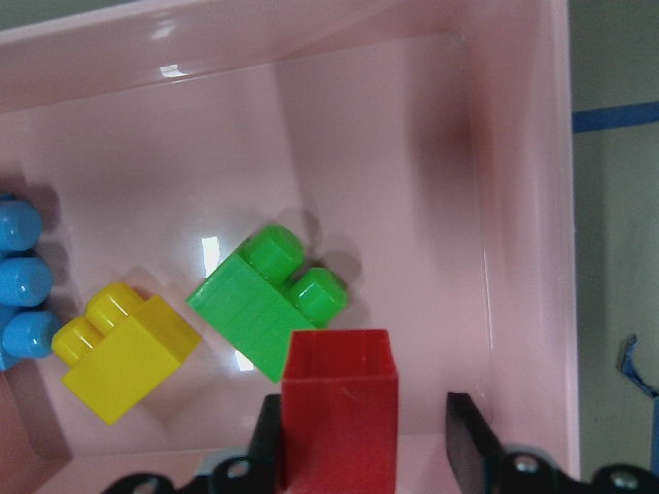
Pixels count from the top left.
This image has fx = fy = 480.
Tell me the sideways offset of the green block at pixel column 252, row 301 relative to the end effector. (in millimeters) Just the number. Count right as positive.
-51
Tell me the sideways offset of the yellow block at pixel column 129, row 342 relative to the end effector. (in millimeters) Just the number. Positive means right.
-119
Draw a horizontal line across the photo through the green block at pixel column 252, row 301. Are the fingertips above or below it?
below
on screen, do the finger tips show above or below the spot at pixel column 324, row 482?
above
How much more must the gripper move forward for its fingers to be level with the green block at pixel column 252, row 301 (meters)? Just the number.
0.080
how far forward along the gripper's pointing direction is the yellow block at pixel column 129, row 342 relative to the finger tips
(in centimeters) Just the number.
9.2
